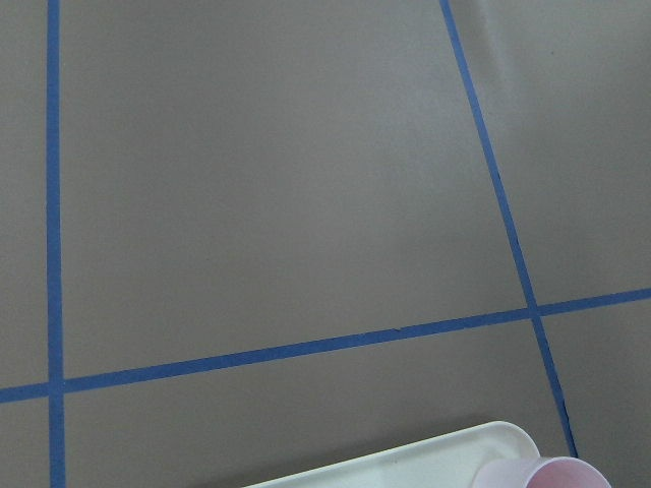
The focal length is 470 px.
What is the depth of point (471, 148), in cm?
47.5
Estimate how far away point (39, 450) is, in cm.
32.9
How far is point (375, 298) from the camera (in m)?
0.409
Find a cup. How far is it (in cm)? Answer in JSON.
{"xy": [500, 473], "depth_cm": 35.9}
